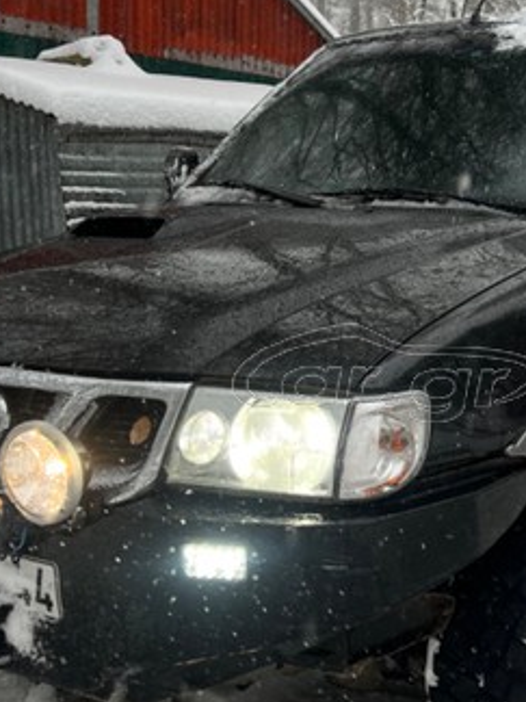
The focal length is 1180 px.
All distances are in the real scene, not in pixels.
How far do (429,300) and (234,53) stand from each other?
9.58 m

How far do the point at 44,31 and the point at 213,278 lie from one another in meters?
7.55

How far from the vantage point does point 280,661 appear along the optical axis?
7.59 feet

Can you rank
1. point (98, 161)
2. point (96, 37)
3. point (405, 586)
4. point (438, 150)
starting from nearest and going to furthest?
point (405, 586), point (438, 150), point (98, 161), point (96, 37)

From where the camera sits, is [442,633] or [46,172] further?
[46,172]

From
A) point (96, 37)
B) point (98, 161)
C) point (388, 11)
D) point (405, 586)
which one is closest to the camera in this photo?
point (405, 586)

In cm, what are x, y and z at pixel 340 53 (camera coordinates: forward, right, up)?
(407, 27, 102)

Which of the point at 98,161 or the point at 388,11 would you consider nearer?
the point at 98,161

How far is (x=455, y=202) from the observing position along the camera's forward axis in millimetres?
3172

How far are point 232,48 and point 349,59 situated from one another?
7.87 m

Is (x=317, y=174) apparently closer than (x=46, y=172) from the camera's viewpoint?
Yes

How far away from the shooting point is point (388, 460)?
7.27 ft

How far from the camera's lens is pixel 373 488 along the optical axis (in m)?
2.20

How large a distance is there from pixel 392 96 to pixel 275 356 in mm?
1613

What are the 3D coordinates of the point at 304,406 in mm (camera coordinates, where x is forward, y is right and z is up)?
(2215, 79, -104)

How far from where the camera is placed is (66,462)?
2297 mm

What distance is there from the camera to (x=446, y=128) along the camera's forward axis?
3.43m

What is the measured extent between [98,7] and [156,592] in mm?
8624

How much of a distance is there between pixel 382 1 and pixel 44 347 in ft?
112

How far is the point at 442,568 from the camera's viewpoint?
7.38 ft

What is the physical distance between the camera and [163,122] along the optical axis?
7.55 meters

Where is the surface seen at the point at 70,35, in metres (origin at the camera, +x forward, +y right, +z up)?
(9.91, -1.55, 2.57)

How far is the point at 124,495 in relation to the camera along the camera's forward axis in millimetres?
2294
